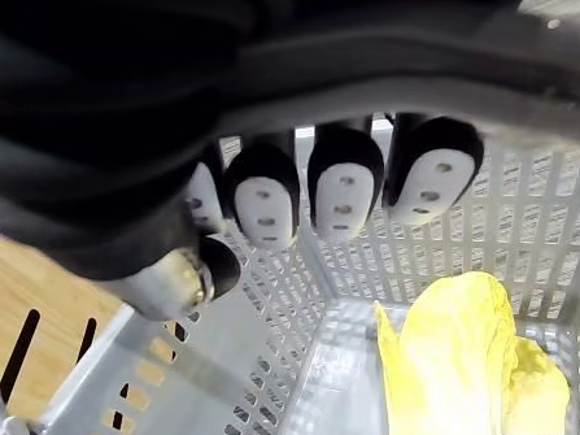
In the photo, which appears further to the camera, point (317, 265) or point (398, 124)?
point (317, 265)

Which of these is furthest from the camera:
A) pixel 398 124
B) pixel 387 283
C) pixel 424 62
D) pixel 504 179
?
pixel 387 283

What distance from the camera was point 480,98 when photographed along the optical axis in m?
0.062

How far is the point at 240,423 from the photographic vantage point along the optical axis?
257mm

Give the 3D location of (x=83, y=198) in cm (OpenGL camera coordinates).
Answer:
(-3.0, 0.3, -5.7)

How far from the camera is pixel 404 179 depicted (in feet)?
0.297

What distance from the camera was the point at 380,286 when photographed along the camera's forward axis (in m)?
0.341

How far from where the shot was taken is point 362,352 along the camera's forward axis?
33.6cm

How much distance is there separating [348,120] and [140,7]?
0.146 ft

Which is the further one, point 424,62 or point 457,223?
point 457,223

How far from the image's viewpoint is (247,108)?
0.065 meters

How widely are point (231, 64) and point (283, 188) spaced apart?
31 mm

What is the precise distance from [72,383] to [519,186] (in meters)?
0.239

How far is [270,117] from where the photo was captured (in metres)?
0.067

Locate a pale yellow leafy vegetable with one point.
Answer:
(453,418)

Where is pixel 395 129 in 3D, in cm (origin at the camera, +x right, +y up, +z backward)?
(2.3, 1.9, -8.9)

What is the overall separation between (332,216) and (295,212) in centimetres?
1.0

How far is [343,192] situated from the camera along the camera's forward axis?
3.57 inches
